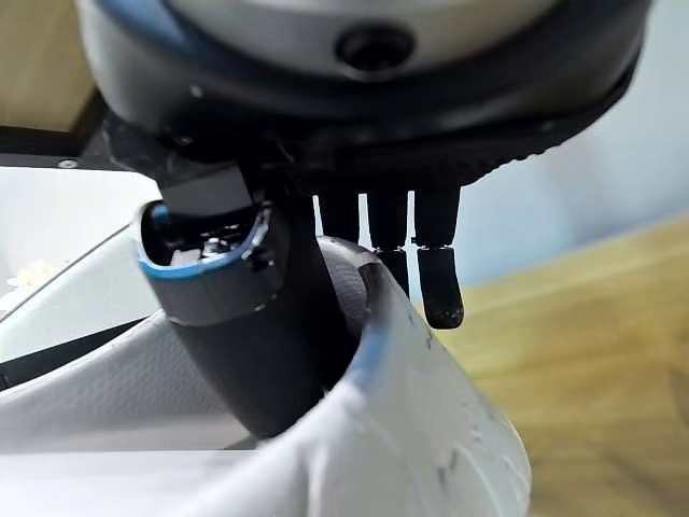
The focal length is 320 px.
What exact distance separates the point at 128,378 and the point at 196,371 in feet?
0.080

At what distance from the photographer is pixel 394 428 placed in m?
0.060

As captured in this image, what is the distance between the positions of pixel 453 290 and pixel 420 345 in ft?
0.247

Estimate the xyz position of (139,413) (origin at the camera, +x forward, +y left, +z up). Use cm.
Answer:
(12.5, 8.0, -5.6)

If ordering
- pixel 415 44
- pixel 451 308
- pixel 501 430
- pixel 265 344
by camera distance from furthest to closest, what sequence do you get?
pixel 451 308, pixel 501 430, pixel 265 344, pixel 415 44

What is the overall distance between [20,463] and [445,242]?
0.188m

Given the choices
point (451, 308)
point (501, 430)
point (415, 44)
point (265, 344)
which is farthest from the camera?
point (451, 308)

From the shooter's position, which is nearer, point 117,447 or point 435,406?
point 435,406

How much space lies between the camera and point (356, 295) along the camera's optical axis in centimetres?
9.4

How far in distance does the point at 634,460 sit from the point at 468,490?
152 mm

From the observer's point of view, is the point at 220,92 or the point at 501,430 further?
the point at 501,430

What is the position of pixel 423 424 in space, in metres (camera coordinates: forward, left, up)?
(0.069, -0.017, -0.034)

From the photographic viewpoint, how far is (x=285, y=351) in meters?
0.065

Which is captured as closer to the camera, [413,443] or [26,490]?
[413,443]

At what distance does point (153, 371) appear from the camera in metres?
0.121

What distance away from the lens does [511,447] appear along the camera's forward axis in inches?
4.05

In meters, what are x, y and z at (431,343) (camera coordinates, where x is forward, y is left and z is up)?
(0.086, -0.023, -0.020)

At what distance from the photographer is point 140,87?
4.8 cm

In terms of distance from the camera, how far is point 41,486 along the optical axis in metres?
0.108

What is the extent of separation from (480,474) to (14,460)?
0.161m

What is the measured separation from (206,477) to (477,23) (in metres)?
0.129

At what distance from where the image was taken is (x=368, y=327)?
2.86 inches

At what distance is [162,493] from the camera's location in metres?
0.094
